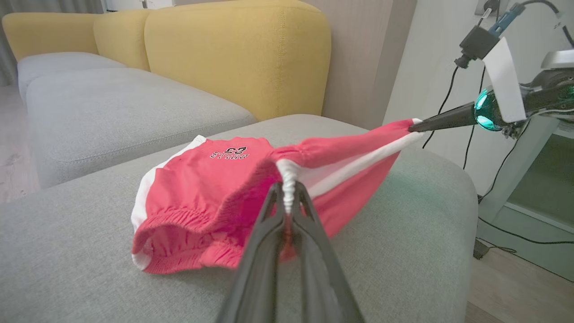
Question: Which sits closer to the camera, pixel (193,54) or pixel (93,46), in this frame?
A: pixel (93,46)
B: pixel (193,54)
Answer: B

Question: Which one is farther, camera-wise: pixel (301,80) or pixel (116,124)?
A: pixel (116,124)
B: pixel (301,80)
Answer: B

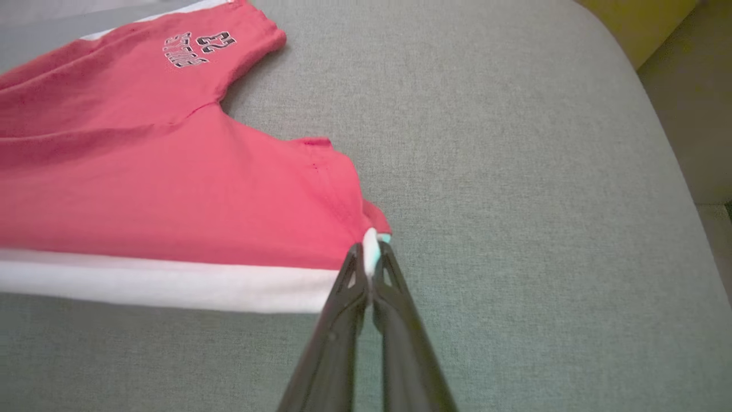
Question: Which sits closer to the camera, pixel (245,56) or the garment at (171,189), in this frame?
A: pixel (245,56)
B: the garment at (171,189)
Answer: B

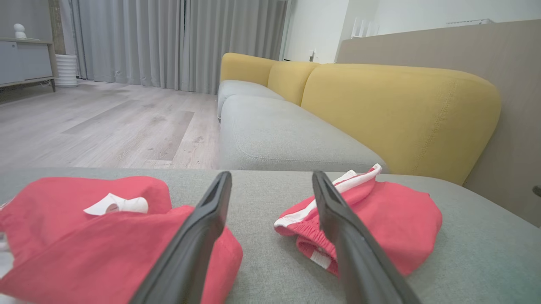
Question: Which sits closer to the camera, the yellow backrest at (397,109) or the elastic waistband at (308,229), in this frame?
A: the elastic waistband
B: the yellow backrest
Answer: A

